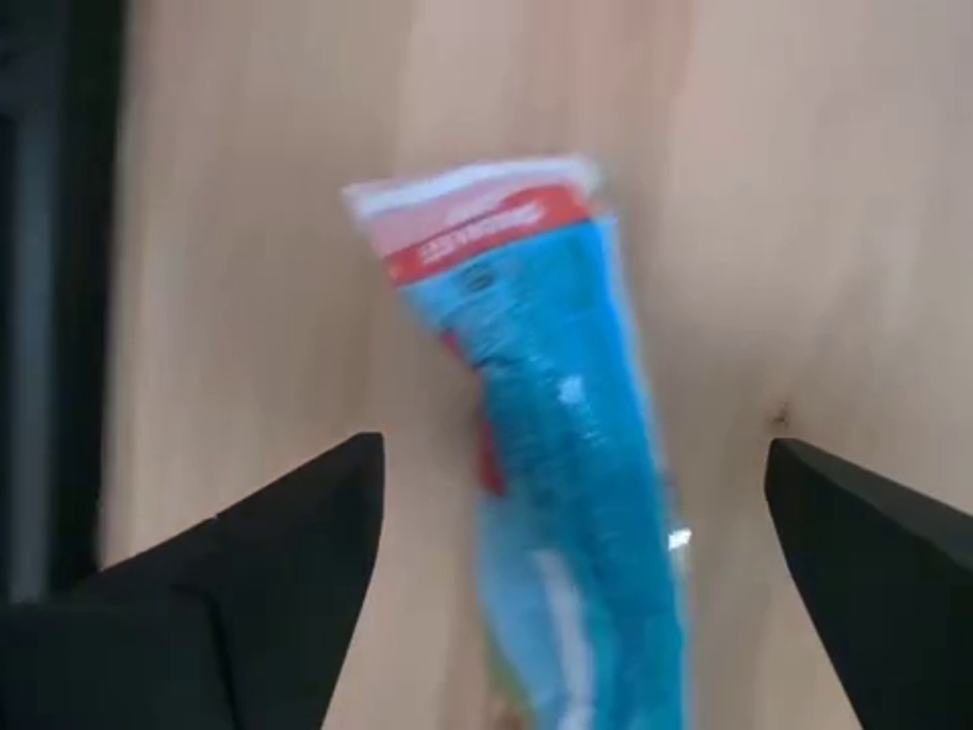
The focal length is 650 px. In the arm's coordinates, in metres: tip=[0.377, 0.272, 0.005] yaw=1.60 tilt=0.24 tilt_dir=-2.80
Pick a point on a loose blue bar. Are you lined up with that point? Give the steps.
Loose blue bar: pixel (556, 406)
Spot straight below the gripper: (588, 468)
Gap right in the picture ≈ -0.005 m
Gap up in the picture ≈ 0.015 m
Picture right, in the arm's axes = (cos(yaw), sin(yaw)) = (cos(1.60), sin(1.60)) = (-0.029, 1.000)
Picture up, in the arm's axes = (-sin(yaw), cos(yaw)) = (-1.000, -0.029)
Move = gap right × picture right + gap up × picture up = -0.005 × (-0.029, 1.000) + 0.015 × (-1.000, -0.029) = (-0.015, -0.005) m
New position = tip + move = (0.377, 0.272) + (-0.015, -0.005) = (0.362, 0.267) m
Distance to move = √((-0.015)² + (-0.005)²) = 0.016 m
Lined up (within 0.02 m)? 0.016 < 0.02, so yes
